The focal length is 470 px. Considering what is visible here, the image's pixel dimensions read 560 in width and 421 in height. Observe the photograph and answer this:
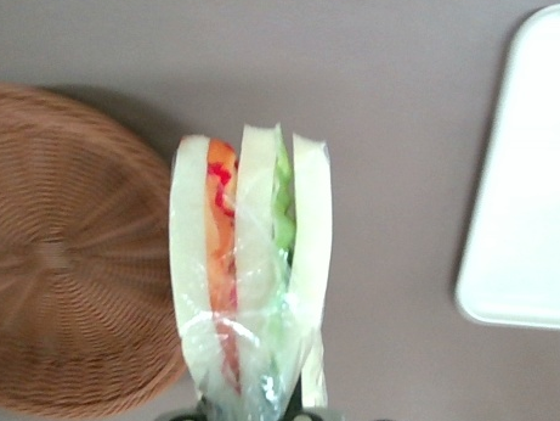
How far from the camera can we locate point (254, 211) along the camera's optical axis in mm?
139

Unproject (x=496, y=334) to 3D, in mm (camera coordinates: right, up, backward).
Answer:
(204, -117, -426)

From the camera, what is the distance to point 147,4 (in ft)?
1.171

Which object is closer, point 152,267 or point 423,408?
point 152,267

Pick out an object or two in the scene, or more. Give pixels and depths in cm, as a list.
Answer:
- sandwich (249, 253): 13.4 cm
- basket (37, 253): 42.3 cm

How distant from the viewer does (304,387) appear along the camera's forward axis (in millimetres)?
135

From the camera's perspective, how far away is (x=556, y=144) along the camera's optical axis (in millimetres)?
359

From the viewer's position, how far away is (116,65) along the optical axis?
0.374 metres

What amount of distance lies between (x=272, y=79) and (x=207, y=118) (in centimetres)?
6.1

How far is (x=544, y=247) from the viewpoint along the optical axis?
38.9cm

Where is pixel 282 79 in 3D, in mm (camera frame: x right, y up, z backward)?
(3, 100, -366)

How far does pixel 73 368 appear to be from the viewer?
0.456 metres

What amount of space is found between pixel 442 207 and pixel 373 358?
16.4 cm

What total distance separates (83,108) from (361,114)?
20.2 cm

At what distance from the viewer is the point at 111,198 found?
395 millimetres

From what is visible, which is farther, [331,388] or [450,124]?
[331,388]

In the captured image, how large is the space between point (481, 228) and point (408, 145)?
0.097 meters
